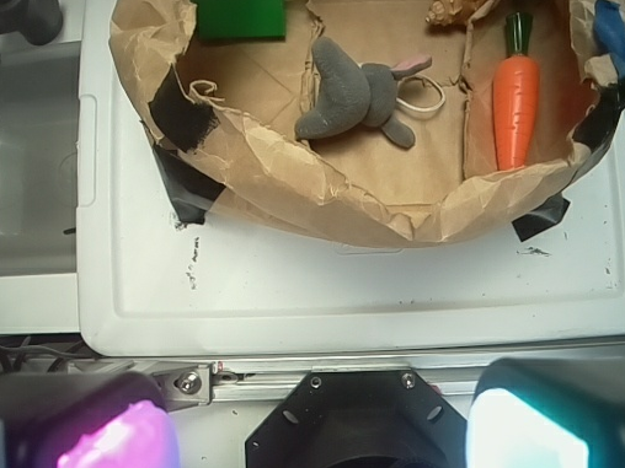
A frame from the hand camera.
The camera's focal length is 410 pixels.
true distance point (621, 258) to point (265, 54) ... 29.0cm.
point (203, 390) z distance from camera ... 26.5cm.
point (265, 54) camera depth ... 29.1cm.
camera range to point (217, 307) ... 27.5cm.
depth to point (481, 306) ... 27.1cm.
point (206, 311) z distance from camera ... 27.5cm.
farther one between point (67, 16) and point (621, 258) ... Point (67, 16).
